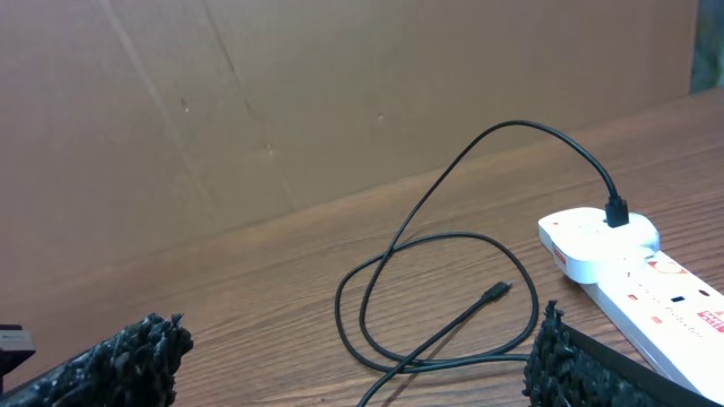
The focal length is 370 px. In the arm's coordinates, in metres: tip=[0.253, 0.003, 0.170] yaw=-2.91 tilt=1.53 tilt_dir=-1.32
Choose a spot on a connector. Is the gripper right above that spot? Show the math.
Connector: at (617, 208)
Where the gripper would land: below the image
Error right in the image ≈ 0.167 m
Error up in the image ≈ 0.178 m
Image right, in the arm's axes = (cos(yaw), sin(yaw)) = (cos(-2.91), sin(-2.91)) = (-0.973, -0.230)
Image up, in the arm's axes = (-sin(yaw), cos(yaw)) = (0.230, -0.973)
Move = error right × image right + error up × image up = 0.167 × (-0.973, -0.230) + 0.178 × (0.230, -0.973) = (-0.122, -0.212) m
Goal = tip + move = (0.253, 0.003) + (-0.122, -0.212) = (0.131, -0.209) m
Length of the move = √((-0.122)² + (-0.212)²) = 0.245 m
Lined up (within 0.02 m)? 0.245 ≥ 0.02, so no
